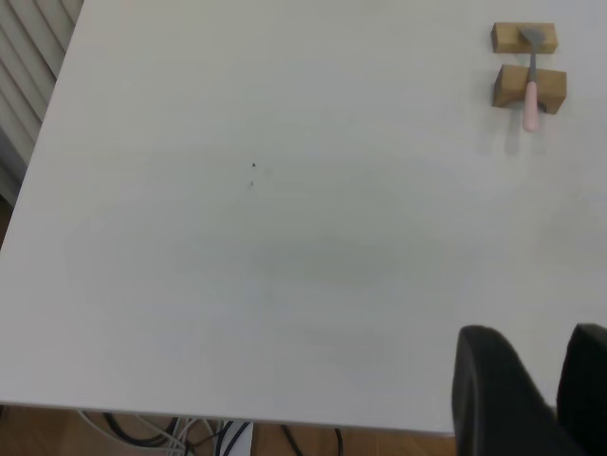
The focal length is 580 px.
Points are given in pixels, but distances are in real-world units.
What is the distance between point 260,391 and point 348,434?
0.92m

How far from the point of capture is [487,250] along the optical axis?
514mm

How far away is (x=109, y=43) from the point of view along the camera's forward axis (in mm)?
638

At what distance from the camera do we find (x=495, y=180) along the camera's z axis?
1.796ft

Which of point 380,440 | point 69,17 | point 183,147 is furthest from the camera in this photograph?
point 380,440

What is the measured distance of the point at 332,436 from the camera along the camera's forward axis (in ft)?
4.34

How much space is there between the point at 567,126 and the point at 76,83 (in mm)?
501

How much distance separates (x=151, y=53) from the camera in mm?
630

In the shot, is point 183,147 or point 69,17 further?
point 69,17

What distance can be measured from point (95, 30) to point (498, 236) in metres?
0.48

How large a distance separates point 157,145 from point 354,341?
0.27 metres

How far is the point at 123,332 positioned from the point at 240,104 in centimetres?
25.4

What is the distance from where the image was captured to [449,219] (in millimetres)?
529

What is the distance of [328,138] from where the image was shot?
57.4cm

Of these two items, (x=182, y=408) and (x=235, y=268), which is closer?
(x=182, y=408)

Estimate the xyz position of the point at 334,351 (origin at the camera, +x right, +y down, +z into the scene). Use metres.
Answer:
(0.020, 0.096, 0.476)

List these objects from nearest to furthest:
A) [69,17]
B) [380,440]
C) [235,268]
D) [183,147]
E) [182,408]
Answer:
[182,408]
[235,268]
[183,147]
[69,17]
[380,440]

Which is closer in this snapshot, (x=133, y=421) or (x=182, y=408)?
(x=182, y=408)

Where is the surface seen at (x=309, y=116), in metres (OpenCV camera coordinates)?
(0.000, -0.120, 0.587)

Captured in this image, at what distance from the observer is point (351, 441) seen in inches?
51.45

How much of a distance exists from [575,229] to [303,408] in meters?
0.29

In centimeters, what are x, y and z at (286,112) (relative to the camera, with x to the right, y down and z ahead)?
(-2.3, -12.4, 59.0)

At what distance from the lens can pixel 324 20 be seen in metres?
0.65
